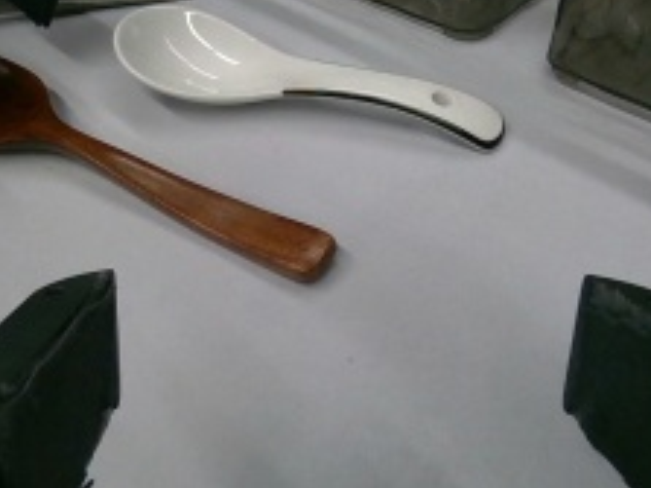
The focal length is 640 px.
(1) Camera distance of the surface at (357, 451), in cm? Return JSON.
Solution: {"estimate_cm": 14}
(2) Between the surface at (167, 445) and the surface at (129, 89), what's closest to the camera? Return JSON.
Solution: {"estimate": "surface at (167, 445)"}
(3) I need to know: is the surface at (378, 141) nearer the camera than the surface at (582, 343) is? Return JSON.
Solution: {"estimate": false}
